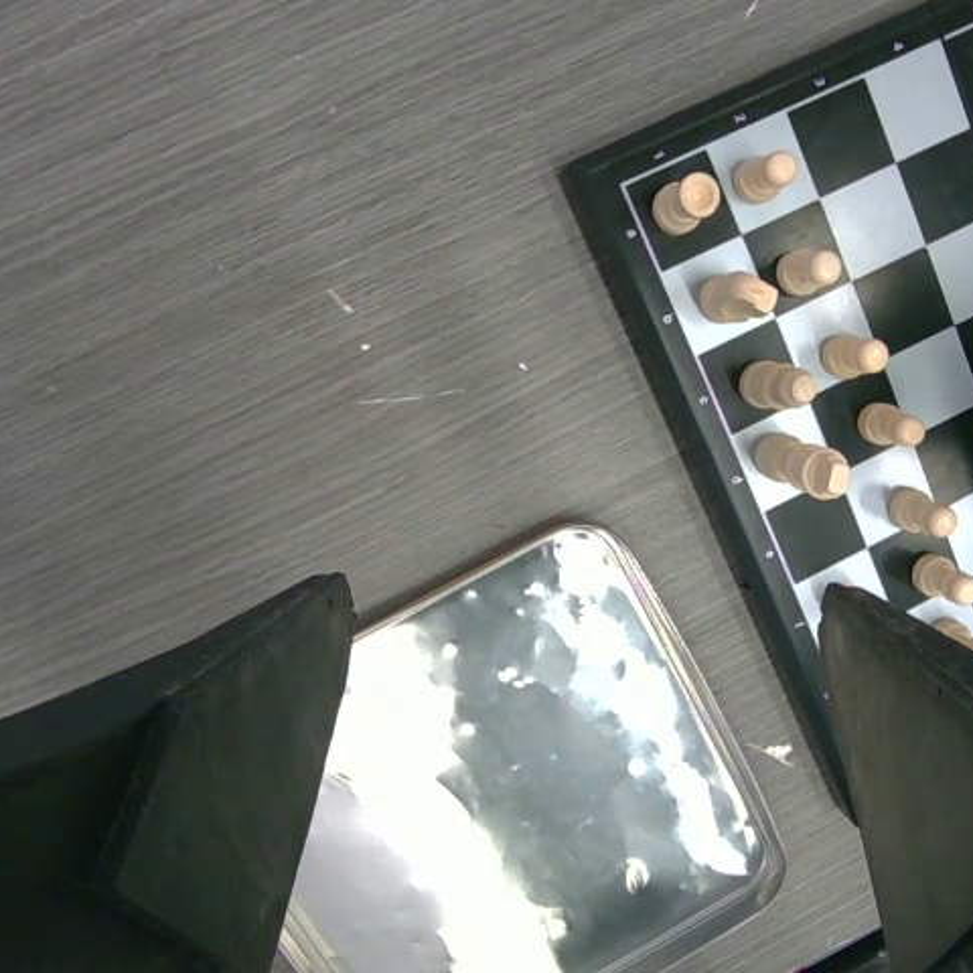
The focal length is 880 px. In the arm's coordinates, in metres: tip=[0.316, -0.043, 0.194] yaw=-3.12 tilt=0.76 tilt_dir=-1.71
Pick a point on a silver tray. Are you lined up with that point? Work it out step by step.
Silver tray: pixel (542, 840)
Going straight down, the gripper lands at: (515, 481)
Gap right in the image ≈ 0.009 m
Gap up in the image ≈ -0.144 m
Image right, in the arm's axes = (cos(yaw), sin(yaw)) = (cos(-3.12), sin(-3.12)) = (-1.000, -0.022)
Image up, in the arm's axes = (-sin(yaw), cos(yaw)) = (0.022, -1.000)
Move = gap right * image right + gap up * image up = 0.009 * (-1.000, -0.022) + (-0.144) * (0.022, -1.000) = (-0.012, 0.144) m
Target = tip + move = (0.316, -0.043) + (-0.012, 0.144) = (0.304, 0.101) m
Distance to move = sqrt((-0.012)^2 + 0.144^2) = 0.144 m
Lined up (within 0.02 m)? 0.144 >= 0.02, so no
